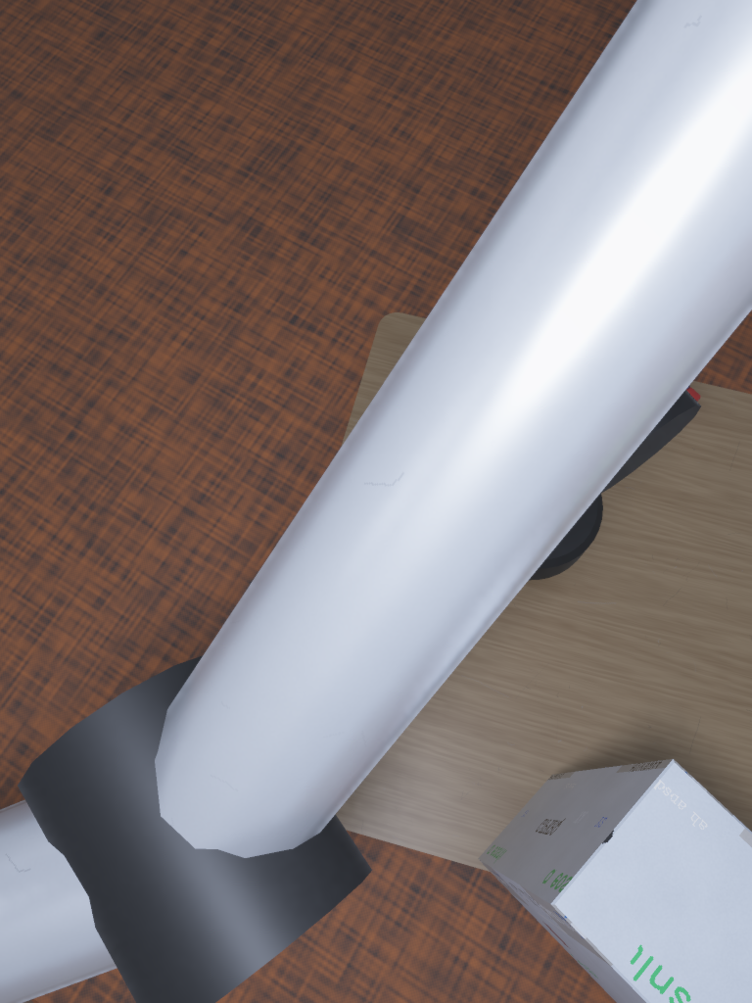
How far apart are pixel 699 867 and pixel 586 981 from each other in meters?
0.22

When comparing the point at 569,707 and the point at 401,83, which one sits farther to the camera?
the point at 401,83

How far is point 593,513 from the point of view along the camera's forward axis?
48.5 centimetres

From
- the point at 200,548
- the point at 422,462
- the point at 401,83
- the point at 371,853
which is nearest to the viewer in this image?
the point at 422,462

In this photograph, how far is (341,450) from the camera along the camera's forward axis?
0.541 ft

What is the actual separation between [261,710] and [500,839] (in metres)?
0.32

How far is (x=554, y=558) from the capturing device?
0.48 metres

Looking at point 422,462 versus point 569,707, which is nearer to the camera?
point 422,462

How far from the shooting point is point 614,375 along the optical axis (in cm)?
13.6

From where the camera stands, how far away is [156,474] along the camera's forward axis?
20.98 inches

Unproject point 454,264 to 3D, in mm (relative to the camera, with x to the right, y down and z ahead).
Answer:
(54, -162, 583)

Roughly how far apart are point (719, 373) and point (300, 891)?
1.554 feet

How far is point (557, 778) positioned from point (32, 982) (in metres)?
0.30

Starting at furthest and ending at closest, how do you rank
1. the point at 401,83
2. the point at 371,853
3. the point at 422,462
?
1. the point at 401,83
2. the point at 371,853
3. the point at 422,462

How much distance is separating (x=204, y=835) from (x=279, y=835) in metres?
0.02

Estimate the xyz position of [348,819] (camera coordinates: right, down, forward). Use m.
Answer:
(-0.015, 0.174, 0.464)

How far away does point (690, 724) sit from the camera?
1.575 feet

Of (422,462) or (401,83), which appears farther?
(401,83)

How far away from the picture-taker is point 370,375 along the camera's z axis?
0.55 metres

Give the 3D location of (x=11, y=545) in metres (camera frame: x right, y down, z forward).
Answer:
(-0.222, 0.027, 0.518)

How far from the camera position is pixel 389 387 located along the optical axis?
0.515 feet

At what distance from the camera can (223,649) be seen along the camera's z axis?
177mm

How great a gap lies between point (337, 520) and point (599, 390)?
0.172ft
